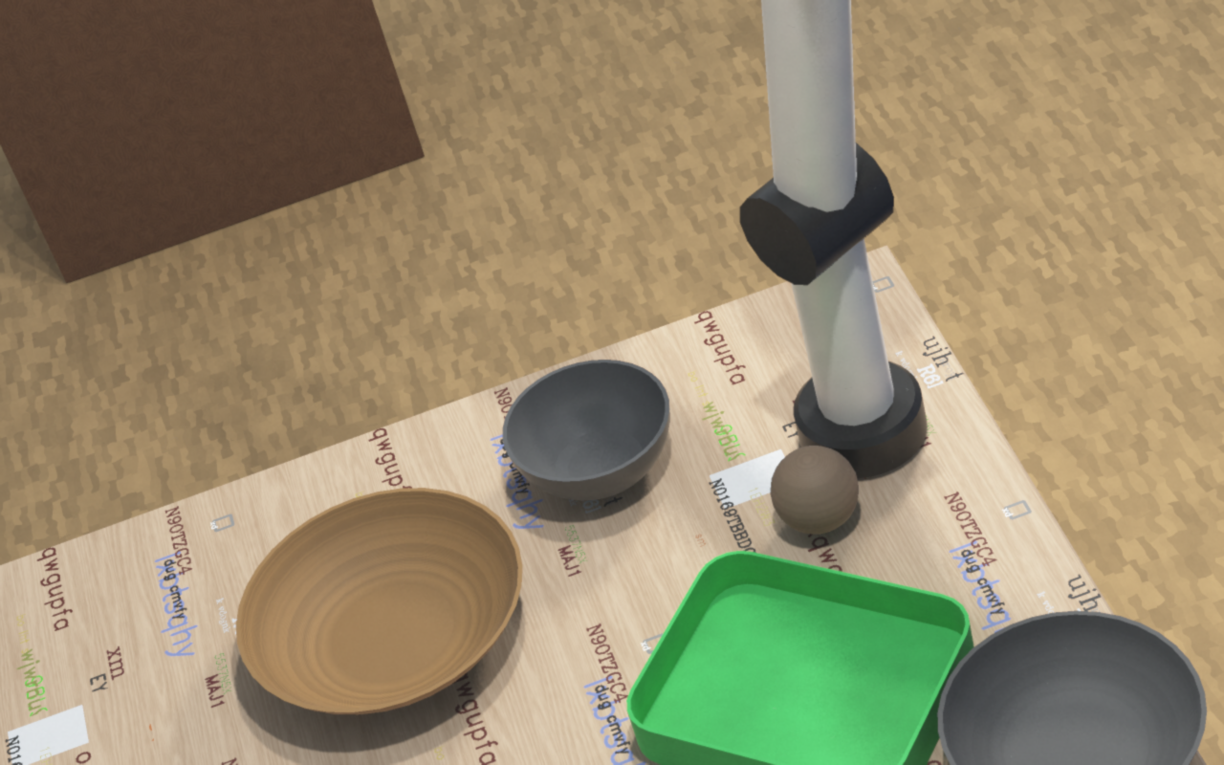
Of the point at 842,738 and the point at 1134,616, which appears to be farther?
the point at 1134,616

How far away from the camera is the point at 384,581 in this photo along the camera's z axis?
171.5cm

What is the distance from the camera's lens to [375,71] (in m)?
3.321

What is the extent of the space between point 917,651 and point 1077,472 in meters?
1.234

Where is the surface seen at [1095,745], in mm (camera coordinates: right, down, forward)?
(280, 211, 1495)

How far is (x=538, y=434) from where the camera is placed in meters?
1.764

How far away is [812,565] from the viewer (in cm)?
160.5

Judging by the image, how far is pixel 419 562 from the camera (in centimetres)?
171.7

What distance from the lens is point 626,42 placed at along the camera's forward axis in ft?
11.549

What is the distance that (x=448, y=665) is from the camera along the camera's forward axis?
5.403 ft

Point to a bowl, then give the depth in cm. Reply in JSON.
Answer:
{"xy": [380, 601], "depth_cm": 170.3}

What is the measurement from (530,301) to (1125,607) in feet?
2.927

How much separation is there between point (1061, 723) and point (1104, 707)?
27 mm

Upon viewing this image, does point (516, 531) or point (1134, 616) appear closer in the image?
point (516, 531)

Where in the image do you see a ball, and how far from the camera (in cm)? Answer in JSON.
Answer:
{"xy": [814, 490], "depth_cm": 162.9}

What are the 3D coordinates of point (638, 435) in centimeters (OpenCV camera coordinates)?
(1.8, 3.6, 176.0)

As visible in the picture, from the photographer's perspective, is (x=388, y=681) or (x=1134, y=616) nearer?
(x=388, y=681)

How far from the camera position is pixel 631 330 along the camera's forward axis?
3089mm

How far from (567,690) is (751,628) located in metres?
0.122
